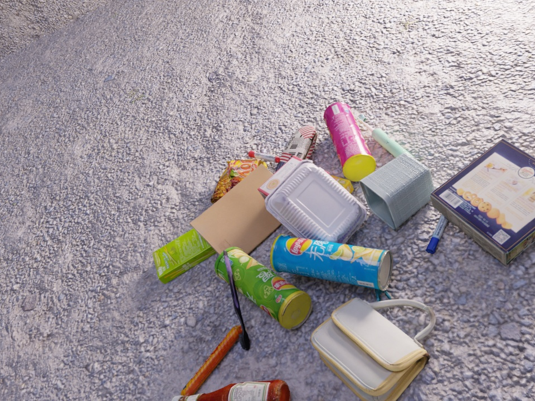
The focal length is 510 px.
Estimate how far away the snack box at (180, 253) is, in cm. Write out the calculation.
Opposite edges: (156, 274), (207, 242)
Actual span parallel to the image plane ≈ 13.2 cm
Apparent span = √((207 - 156)² + (274 - 242)²) = 60 px
Depth = focal length · actual span / apparent span = 510 · 13.2 / 60 = 112.2 cm
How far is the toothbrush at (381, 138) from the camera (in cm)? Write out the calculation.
Opposite edges: (359, 114), (412, 157)
Actual span parallel to the image plane ≈ 15.2 cm
Apparent span = √((412 - 359)² + (157 - 114)²) = 68 px
Depth = focal length · actual span / apparent span = 510 · 15.2 / 68 = 114.0 cm
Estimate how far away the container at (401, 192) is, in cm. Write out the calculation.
Opposite edges: (371, 209), (429, 170)
Actual span parallel to the image plane ≈ 13.3 cm
Apparent span = √((429 - 371)² + (209 - 170)²) = 70 px
Depth = focal length · actual span / apparent span = 510 · 13.3 / 70 = 96.9 cm
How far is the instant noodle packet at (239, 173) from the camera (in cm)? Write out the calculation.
Opposite edges: (210, 199), (266, 163)
Actual span parallel to the image plane ≈ 15.7 cm
Apparent span = √((266 - 210)² + (199 - 163)²) = 67 px
Depth = focal length · actual span / apparent span = 510 · 15.7 / 67 = 119.5 cm
